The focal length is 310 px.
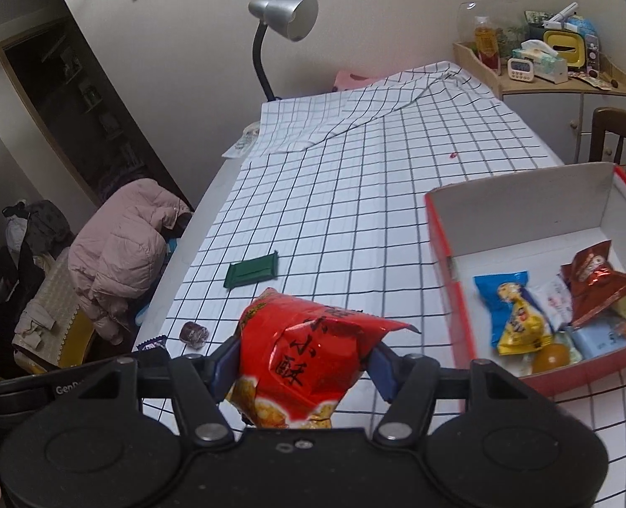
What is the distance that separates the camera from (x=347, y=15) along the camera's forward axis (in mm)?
797

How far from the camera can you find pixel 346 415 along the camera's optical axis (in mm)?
288

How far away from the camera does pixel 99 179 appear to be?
291.2cm

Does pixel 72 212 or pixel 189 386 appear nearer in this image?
pixel 189 386

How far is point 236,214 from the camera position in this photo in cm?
62.9

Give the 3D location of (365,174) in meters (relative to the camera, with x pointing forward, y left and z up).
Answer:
(0.573, -0.100, 0.152)

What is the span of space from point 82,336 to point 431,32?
2.27 m

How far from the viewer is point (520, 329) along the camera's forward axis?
0.747 feet

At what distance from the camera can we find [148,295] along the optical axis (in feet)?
3.42

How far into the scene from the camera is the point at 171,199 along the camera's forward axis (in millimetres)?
1116

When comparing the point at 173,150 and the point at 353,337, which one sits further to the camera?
the point at 173,150

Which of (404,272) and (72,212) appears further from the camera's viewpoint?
(72,212)

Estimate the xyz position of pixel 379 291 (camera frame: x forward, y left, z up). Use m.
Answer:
(0.384, -0.083, -0.047)

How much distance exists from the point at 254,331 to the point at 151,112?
1305 mm

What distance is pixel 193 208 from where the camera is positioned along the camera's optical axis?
1.44 m

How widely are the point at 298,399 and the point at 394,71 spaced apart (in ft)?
3.62

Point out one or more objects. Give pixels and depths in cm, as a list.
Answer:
- green packet (251,270): 47.8 cm
- red snack bag (306,356): 11.8 cm
- grey desk lamp (284,16): 59.4 cm
- open red box (441,244): 27.3 cm
- brown sweet (194,332): 41.0 cm
- shelf (543,117): 62.8 cm

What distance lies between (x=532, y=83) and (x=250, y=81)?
0.92 m
